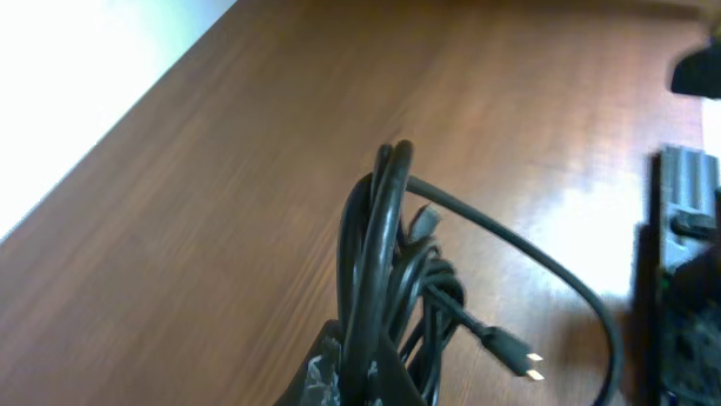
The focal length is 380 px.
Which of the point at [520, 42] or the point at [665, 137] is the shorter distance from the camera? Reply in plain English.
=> Looking at the point at [520, 42] and the point at [665, 137], what sits nearer the lens is the point at [665, 137].
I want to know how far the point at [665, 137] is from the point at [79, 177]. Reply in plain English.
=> The real-world distance between the point at [665, 137] and the point at [79, 177] is approximately 80.8 cm.
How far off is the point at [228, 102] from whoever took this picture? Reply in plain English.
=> The point at [228, 102] sits 60.0 cm from the camera.
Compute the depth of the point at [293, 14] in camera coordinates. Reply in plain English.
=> The scene depth at the point at [293, 14] is 71.9 cm.
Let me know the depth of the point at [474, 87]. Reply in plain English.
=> The point at [474, 87] has a depth from the camera of 57.8 cm.
